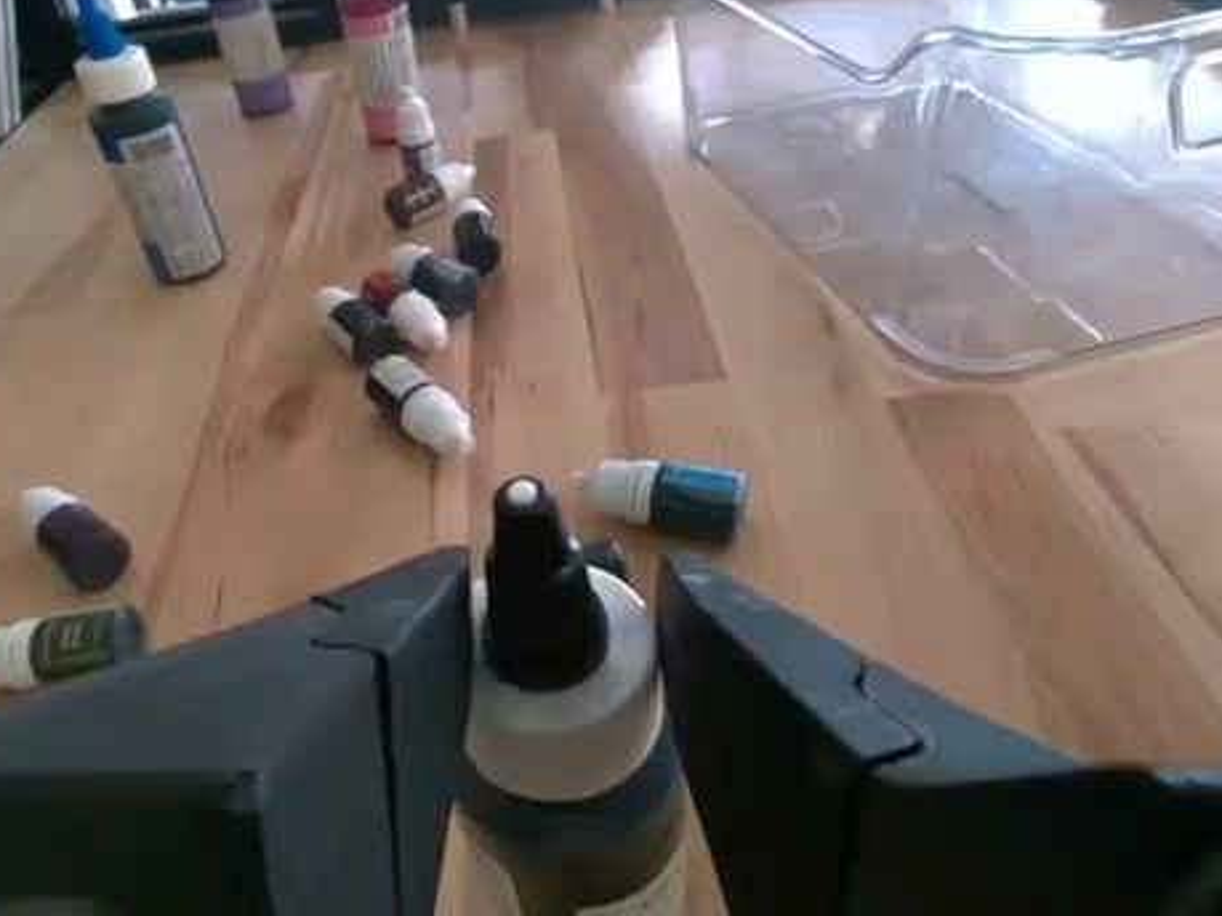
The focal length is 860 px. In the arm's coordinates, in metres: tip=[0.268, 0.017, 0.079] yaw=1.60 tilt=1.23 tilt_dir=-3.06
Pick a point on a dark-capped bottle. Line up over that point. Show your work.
Dark-capped bottle: at (541, 690)
Going straight down, the gripper lands at: (576, 582)
Error right in the image ≈ -0.004 m
Error up in the image ≈ -0.016 m
Image right, in the arm's axes = (cos(yaw), sin(yaw)) = (cos(1.60), sin(1.60)) = (-0.029, 1.000)
Image up, in the arm's axes = (-sin(yaw), cos(yaw)) = (-1.000, -0.029)
Move = error right × image right + error up × image up = -0.004 × (-0.029, 1.000) + (-0.016) × (-1.000, -0.029) = (0.016, -0.004) m
Target = tip + move = (0.268, 0.017) + (0.016, -0.004) = (0.284, 0.013) m
Length of the move = √(0.016² + (-0.004)²) = 0.016 m
Lined up before the move (within 0.02 m)? 0.016 < 0.02, so yes
